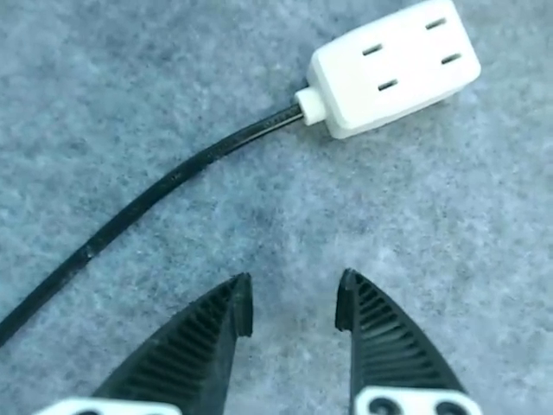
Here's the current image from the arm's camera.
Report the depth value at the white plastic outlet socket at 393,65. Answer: 12.0 cm
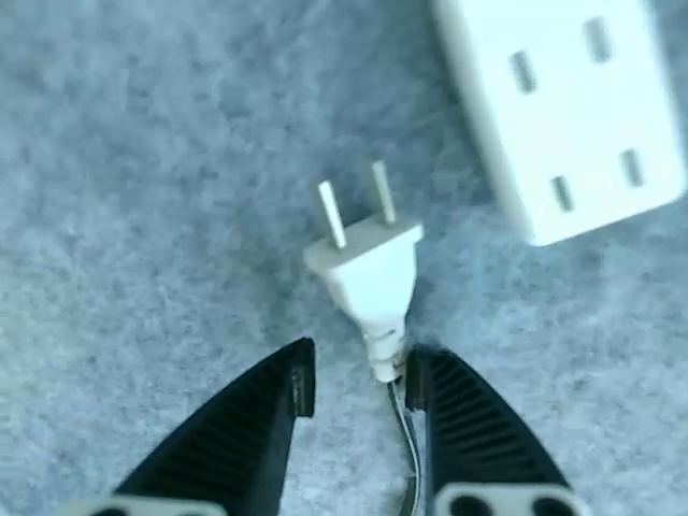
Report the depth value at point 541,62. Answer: 8.3 cm
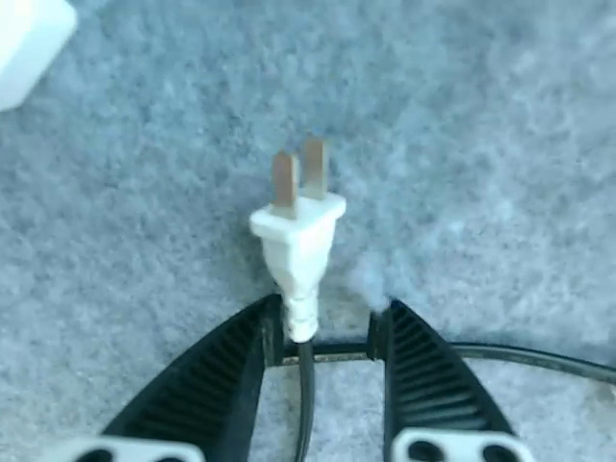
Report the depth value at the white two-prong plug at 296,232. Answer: 9.4 cm
